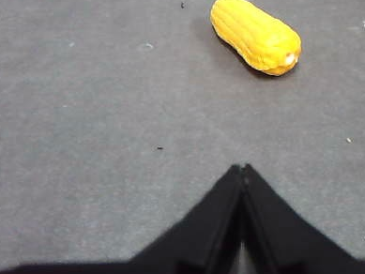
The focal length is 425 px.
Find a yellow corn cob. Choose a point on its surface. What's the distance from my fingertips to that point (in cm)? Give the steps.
Where the fingertips would meet: at (244, 194), depth ≈ 12.3 cm
Yellow corn cob: at (254, 35), depth ≈ 36.1 cm
Ahead = object depth − fingertip depth = 36.1 − 12.3 = 23.8 cm
Right of the fingertips ≈ 1.1 cm
Down from the fingertips ≈ -7.9 cm
Total distance = √(ahead² + right² + down²) = √(23.8² + 1.1² + (-7.9)²) = 25.1 cm
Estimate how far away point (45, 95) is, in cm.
35.4
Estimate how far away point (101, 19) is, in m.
0.47
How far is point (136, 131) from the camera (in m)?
0.32
